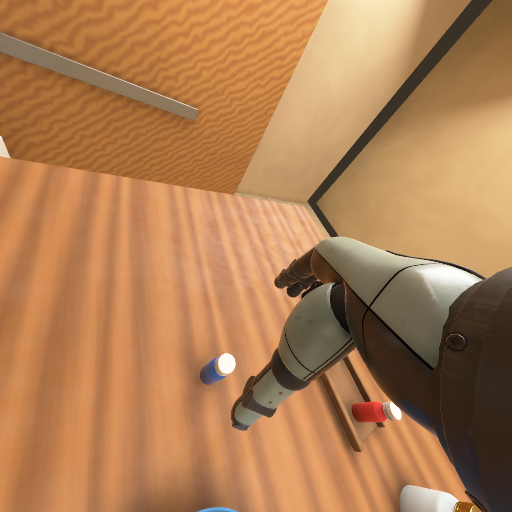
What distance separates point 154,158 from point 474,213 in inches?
93.92

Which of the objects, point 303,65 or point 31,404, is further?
point 303,65

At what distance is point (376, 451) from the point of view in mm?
331

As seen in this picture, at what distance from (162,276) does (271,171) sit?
184.5cm

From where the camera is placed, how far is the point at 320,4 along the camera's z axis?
3.393 ft

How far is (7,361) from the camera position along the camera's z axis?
20.9cm

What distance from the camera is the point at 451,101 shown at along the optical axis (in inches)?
64.31

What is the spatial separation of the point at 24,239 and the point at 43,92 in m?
1.219

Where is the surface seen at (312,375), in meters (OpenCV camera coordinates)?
(0.026, 0.055, 0.092)

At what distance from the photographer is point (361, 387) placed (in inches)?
14.70

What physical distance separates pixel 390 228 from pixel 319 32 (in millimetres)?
1645

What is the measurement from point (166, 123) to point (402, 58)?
177.2 cm

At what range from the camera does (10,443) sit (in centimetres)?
18.2

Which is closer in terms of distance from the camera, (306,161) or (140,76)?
(140,76)

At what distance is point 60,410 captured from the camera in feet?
0.678

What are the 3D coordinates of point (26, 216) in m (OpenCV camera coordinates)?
(-0.337, -0.058, 0.297)

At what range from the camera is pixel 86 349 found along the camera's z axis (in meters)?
0.243

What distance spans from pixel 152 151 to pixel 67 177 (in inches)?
45.94

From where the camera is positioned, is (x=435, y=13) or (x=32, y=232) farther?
(x=435, y=13)

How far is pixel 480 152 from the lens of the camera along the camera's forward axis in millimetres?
1511

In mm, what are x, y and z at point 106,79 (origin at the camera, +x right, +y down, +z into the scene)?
(-724, -855, 982)

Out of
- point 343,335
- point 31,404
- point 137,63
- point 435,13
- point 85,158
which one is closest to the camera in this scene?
point 343,335

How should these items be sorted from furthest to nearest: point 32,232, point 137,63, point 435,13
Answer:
point 435,13
point 137,63
point 32,232
